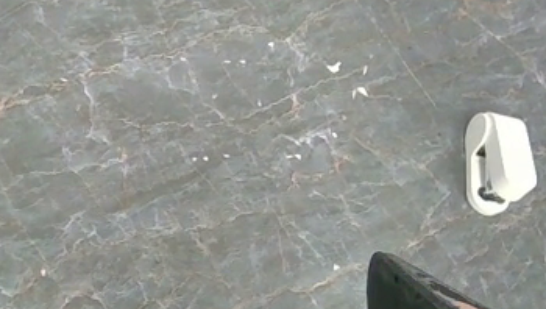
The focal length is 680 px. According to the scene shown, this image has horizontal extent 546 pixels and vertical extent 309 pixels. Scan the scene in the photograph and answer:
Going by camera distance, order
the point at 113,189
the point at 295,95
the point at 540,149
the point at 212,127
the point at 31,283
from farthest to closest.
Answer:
the point at 540,149
the point at 295,95
the point at 212,127
the point at 113,189
the point at 31,283

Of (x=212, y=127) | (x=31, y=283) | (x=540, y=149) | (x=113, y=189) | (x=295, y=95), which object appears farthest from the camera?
(x=540, y=149)

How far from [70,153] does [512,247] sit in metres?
0.289

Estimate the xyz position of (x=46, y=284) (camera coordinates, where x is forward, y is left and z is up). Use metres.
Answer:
(0.359, 0.126, -0.072)

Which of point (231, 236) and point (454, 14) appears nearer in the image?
point (231, 236)

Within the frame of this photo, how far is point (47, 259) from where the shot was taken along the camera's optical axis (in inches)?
14.38

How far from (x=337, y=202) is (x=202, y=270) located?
10.0cm

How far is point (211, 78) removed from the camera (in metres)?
0.445

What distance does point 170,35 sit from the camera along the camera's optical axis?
44.9 centimetres

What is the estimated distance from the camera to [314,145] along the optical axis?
1.466 feet

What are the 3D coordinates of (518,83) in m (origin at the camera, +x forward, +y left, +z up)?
(0.519, -0.175, 0.051)

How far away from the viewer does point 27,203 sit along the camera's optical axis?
37.5 centimetres

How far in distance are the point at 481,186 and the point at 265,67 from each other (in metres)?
0.161

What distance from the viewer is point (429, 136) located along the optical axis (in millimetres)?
476

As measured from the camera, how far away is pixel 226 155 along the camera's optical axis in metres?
0.425

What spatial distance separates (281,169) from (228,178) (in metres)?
0.036

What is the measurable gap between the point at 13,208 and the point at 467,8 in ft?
1.190

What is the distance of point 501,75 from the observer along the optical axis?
0.517 metres

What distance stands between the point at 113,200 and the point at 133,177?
20mm

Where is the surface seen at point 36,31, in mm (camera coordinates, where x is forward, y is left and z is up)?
(421, 152, 79)

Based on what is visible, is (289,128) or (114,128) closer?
(114,128)

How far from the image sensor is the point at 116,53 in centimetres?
43.2

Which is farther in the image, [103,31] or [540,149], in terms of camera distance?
[540,149]
